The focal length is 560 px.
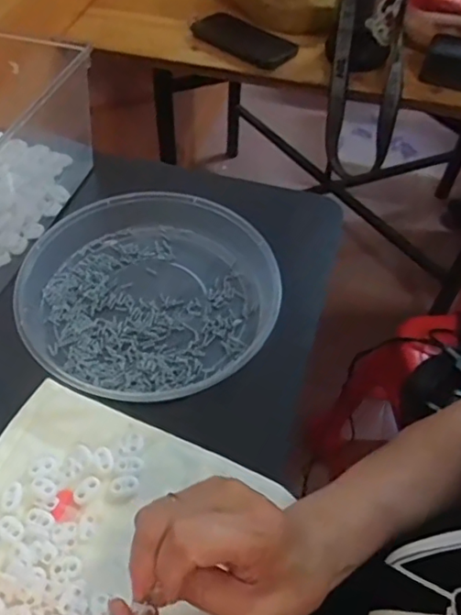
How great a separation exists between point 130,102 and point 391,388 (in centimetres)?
78.7

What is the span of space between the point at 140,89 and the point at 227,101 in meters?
0.62

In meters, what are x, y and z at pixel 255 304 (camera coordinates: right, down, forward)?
(0.023, -0.003, 0.537)

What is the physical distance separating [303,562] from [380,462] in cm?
13.2

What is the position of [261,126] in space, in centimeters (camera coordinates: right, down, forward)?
(9.2, -54.6, 169.1)

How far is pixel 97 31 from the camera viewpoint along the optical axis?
0.93 m

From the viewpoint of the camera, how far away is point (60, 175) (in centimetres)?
64.7

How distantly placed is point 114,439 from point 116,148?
0.98 meters

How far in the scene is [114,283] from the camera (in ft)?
1.78

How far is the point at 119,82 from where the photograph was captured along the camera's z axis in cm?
114.5

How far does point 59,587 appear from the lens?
0.38 meters

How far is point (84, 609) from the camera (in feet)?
1.23

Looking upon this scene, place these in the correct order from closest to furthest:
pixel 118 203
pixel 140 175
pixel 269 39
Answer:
pixel 118 203 → pixel 269 39 → pixel 140 175

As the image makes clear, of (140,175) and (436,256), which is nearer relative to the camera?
(140,175)

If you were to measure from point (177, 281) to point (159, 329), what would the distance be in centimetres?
6.0

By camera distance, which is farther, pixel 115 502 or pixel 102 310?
pixel 102 310

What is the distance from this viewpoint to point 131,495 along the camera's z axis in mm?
420

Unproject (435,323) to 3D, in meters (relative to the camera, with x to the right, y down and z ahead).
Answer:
(0.307, 0.024, 0.874)

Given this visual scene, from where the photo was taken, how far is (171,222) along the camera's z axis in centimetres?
59.7

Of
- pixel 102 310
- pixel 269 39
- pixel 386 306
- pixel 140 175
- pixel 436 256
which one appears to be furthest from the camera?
pixel 436 256

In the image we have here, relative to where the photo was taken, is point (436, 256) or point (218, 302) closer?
point (218, 302)

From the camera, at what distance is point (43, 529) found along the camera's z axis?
0.40 m

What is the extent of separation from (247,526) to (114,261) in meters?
0.34
